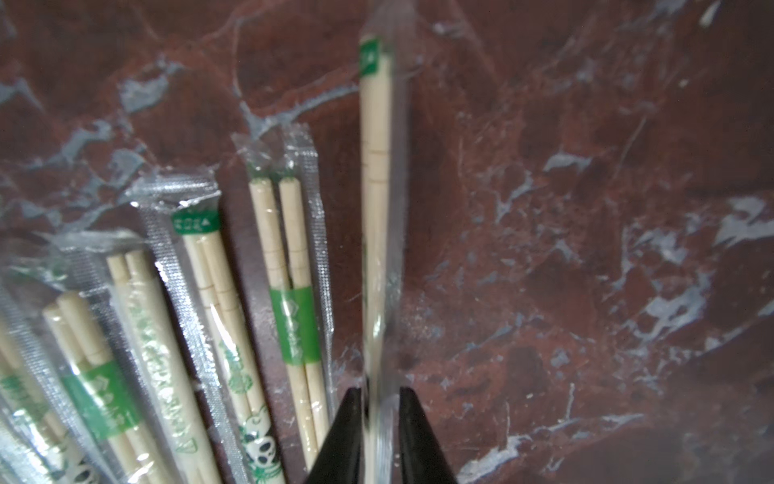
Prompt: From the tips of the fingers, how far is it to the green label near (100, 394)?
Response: Approx. 0.093m.

